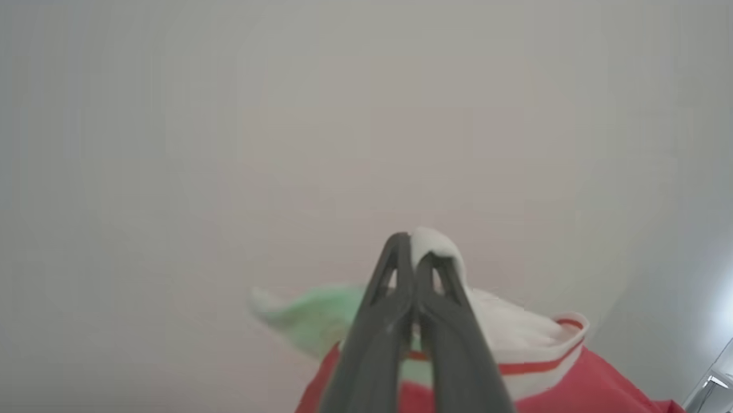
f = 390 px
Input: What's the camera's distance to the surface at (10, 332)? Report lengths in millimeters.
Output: About 293 mm.
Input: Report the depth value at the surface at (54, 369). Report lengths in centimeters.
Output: It's roughly 31.1 cm from the lens.
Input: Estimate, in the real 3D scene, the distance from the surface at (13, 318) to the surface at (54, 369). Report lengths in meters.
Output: Just about 0.047 m.
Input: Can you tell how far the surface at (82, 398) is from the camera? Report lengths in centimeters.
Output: I'd say 32.5 cm.
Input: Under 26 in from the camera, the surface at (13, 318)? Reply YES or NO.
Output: YES
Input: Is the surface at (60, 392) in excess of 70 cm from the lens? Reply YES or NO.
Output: NO
